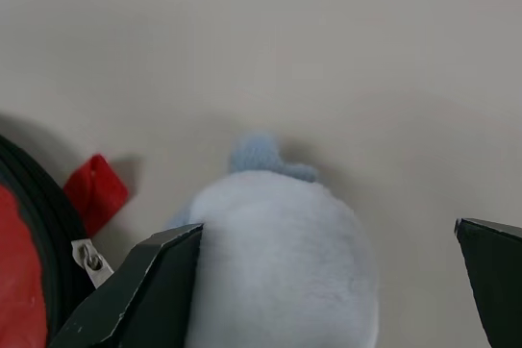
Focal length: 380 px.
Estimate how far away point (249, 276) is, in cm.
8.9
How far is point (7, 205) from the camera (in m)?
0.146
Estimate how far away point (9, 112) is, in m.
0.171
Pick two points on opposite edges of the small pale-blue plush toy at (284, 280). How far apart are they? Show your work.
Physical span ≈ 4.8 cm
Edges: (196, 278), (378, 284)
Span in the image = √((378 − 196)² + (284 − 278)²) = 182 px
